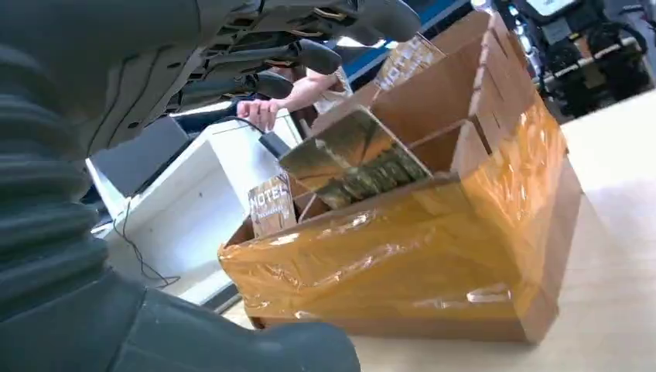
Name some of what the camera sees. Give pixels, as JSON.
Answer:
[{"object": "cards", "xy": [352, 160]}, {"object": "box", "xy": [433, 256]}]

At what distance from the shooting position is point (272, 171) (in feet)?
2.021

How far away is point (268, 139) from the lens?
23.01 inches
